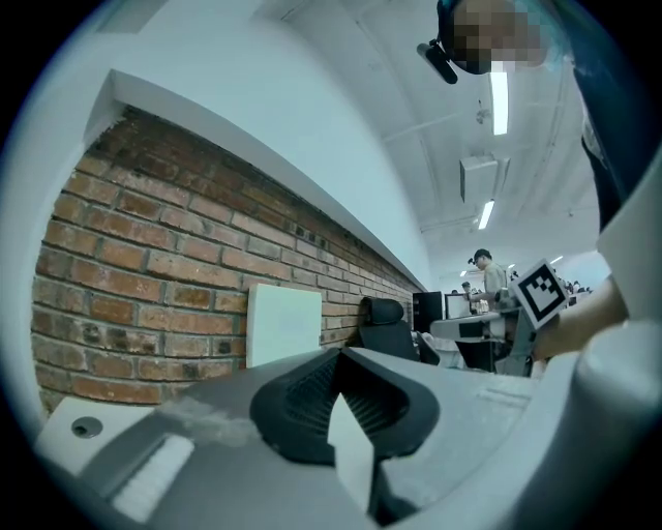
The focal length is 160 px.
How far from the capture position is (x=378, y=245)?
0.95m

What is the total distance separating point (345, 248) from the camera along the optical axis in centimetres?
84.3

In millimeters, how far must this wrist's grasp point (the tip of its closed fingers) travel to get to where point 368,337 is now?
670

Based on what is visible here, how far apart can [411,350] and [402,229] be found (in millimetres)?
1146

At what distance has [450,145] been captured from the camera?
5.298 feet

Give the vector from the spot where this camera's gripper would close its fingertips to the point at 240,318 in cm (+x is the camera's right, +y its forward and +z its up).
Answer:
(-26.2, 26.1, -7.8)

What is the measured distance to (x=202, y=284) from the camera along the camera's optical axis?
0.31 m

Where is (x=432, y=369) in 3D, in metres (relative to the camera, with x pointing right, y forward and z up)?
(0.055, 0.070, -0.056)

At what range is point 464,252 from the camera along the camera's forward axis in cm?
389.9

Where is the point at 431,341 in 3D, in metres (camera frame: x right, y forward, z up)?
(0.985, 1.366, -0.736)

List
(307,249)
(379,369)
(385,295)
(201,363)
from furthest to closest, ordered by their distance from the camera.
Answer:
(385,295) → (307,249) → (201,363) → (379,369)

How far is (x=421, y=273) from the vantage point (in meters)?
2.26

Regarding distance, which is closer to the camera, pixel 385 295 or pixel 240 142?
pixel 240 142

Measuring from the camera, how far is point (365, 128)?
1.10 m

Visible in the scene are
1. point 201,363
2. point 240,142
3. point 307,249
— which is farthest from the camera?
point 307,249

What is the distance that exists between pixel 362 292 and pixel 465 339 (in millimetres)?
784

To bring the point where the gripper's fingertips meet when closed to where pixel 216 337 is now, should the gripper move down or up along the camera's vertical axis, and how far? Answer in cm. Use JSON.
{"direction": "down", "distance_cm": 11.6}

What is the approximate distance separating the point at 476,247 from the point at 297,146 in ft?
17.82

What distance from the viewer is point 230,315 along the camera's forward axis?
0.35 meters

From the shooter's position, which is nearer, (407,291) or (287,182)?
(287,182)

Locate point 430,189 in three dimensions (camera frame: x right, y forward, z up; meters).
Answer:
(1.721, 2.385, 1.435)

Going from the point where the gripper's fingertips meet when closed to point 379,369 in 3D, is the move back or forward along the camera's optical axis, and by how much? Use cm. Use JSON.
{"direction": "back", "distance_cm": 3.1}

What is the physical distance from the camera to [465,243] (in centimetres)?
370.9

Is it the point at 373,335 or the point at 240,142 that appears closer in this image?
the point at 240,142

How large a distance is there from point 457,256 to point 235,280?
5501 millimetres

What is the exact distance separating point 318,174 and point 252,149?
0.22 m

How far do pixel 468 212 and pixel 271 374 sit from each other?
424.3 cm
